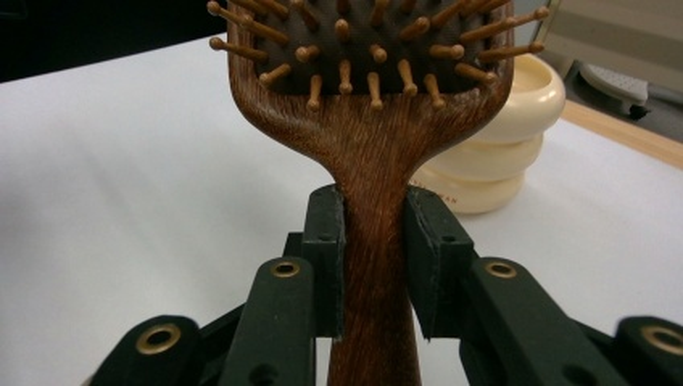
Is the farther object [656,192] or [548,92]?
[656,192]

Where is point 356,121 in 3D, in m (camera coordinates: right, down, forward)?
(0.004, -0.017, 0.082)

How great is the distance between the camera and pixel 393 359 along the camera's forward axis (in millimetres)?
81

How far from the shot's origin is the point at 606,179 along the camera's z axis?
0.303 metres

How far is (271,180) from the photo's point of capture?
11.33 inches

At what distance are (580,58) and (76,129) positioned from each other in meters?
1.484

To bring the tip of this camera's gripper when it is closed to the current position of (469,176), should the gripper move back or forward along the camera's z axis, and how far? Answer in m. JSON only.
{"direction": "forward", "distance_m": 0.126}

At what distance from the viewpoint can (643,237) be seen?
25.7 cm

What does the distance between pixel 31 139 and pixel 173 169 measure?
14.6cm

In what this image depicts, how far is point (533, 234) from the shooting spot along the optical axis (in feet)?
0.841

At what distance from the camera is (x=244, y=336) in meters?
0.051

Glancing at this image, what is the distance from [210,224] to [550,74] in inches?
9.87

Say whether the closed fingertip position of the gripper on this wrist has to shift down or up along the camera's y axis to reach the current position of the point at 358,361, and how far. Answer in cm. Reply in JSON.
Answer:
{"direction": "down", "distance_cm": 3.2}

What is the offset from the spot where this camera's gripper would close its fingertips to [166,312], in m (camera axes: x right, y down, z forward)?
(-0.110, 0.064, 0.090)

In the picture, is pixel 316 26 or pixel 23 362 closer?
pixel 316 26

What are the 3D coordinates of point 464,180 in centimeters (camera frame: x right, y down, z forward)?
(8.6, -0.8, 24.4)

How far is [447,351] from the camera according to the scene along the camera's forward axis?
0.632ft

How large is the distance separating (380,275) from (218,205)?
20.9 centimetres

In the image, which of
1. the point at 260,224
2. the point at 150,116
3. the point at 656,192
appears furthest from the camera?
the point at 150,116

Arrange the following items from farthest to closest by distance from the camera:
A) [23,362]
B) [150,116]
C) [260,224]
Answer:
[150,116] → [260,224] → [23,362]

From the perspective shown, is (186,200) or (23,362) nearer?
(23,362)

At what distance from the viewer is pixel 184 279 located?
219 mm

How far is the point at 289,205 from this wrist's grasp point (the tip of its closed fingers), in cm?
16.3

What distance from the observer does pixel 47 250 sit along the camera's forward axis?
0.230 m

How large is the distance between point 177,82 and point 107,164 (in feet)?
0.493

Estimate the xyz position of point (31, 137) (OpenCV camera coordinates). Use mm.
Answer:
(-282, -50, 317)

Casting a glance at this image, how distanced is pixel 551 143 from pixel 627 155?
0.068 meters
